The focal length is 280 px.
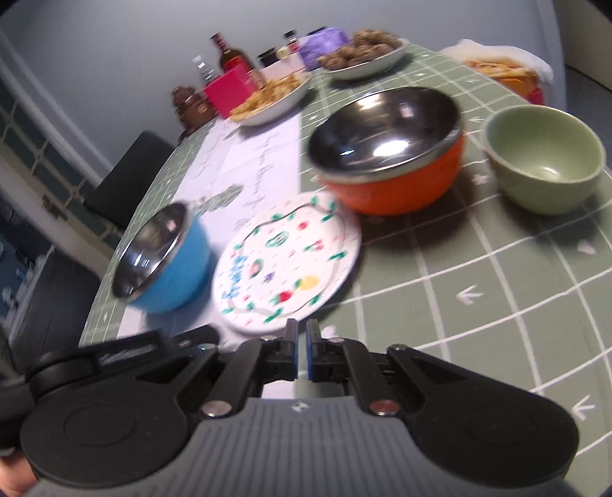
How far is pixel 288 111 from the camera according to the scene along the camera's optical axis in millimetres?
523

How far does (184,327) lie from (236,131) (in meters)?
0.49

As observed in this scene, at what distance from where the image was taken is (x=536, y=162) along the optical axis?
17.1 centimetres

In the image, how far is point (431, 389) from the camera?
0.06 m

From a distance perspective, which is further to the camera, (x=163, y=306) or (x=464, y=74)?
(x=464, y=74)

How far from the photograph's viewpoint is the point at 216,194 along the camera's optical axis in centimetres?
43.7

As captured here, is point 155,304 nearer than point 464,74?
Yes

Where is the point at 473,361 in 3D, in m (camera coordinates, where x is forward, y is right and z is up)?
(0.135, 0.098, -0.059)

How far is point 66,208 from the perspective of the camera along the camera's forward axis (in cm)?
144.3

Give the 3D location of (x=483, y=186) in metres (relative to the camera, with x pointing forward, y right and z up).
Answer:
(0.198, 0.151, 0.059)

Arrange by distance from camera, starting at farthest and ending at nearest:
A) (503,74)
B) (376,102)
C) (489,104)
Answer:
1. (503,74)
2. (489,104)
3. (376,102)

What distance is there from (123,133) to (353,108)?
46.94 inches

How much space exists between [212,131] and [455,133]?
0.76 m

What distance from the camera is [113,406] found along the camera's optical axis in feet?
0.16

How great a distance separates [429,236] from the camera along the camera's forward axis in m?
0.20

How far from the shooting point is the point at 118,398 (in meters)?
0.05

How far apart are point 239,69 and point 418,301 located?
0.84 metres

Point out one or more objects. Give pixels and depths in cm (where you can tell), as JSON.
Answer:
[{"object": "orange steel-lined bowl", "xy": [386, 151], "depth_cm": 23.5}, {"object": "pale green bowl", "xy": [543, 153]}]
